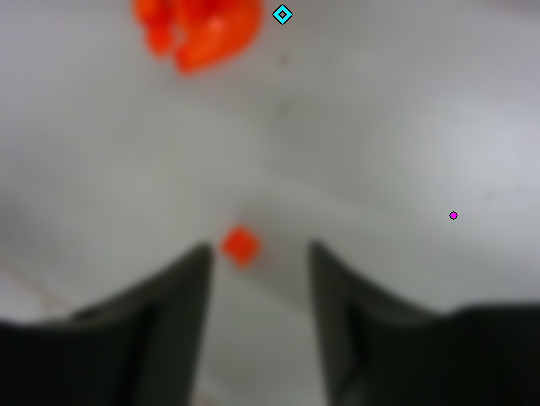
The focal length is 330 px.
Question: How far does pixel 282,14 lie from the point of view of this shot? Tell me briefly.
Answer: The depth is 18.1 cm.

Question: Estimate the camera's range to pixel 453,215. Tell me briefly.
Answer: It's about 15.7 cm away.

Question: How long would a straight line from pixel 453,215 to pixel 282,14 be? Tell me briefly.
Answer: Best guess: 13.7 cm.

